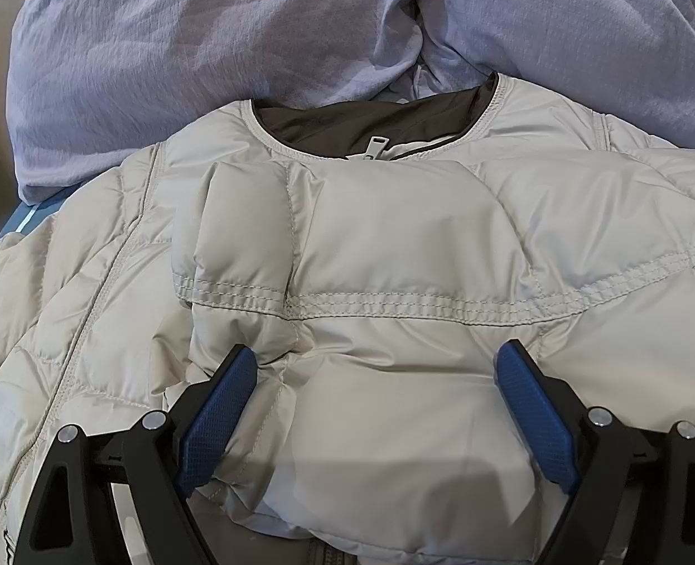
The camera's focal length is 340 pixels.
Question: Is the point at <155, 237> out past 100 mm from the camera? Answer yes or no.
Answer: yes

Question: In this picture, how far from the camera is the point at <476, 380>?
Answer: 103 mm

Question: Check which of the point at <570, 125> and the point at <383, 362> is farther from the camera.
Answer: the point at <570, 125>

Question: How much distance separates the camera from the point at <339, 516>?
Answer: 78 mm

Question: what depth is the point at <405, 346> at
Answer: 108 mm

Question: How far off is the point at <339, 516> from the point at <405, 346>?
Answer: 58 mm

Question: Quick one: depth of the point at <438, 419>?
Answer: 92 mm

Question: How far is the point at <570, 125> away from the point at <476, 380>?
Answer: 182 mm

